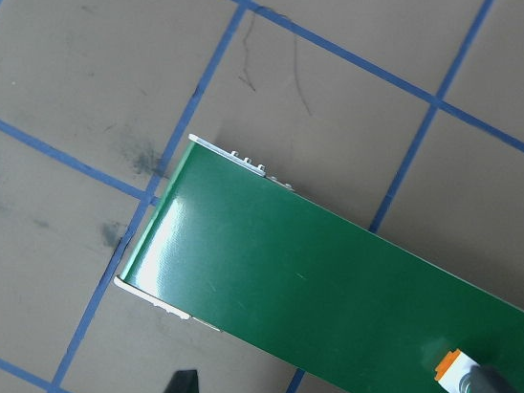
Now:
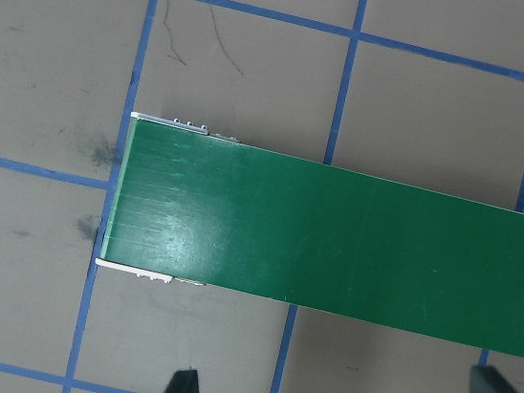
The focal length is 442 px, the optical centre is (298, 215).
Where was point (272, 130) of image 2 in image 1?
[327, 179]
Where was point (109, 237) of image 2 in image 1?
[134, 258]
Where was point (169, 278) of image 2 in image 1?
[186, 316]
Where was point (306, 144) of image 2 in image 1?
[358, 202]
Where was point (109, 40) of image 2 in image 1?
[181, 46]
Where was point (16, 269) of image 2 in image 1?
[27, 259]
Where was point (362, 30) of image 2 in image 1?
[445, 99]
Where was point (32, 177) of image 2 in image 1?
[66, 168]
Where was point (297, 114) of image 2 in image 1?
[357, 169]
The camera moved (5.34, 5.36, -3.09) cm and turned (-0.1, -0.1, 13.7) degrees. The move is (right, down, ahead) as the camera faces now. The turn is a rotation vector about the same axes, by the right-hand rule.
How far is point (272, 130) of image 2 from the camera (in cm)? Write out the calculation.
Match in image 1: (327, 179)
Lens distortion: small
Corrected for the turn = (327, 179) rotated by (0.1, 0.1, -13.7) degrees = (318, 172)
Shift in x = 318 - 272 = 46 px
Pixels from centre = 318 - 298 = 20 px
Depth = (focal length * move right - pixels from centre * move ahead) / shift = (442 * 5.34 - 20 * (-3.09)) / 46 = (2360.28 - (-61.8)) / 46 = 2422.08 / 46 = 52.7 cm
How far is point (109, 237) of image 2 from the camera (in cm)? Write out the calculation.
Match in image 1: (134, 258)
Lens distortion: small
Corrected for the turn = (134, 258) rotated by (0.1, 0.1, -13.7) degrees = (150, 295)
Shift in y = 295 - 237 = 58 px
Pixels from centre = 295 - 215 = 80 px
Depth = (focal length * move down - pixels from centre * move ahead) / shift = (442 * 5.36 - 80 * (-3.09)) / 58 = (2369.12 - (-247.2)) / 58 = 2616.32 / 58 = 45.1 cm
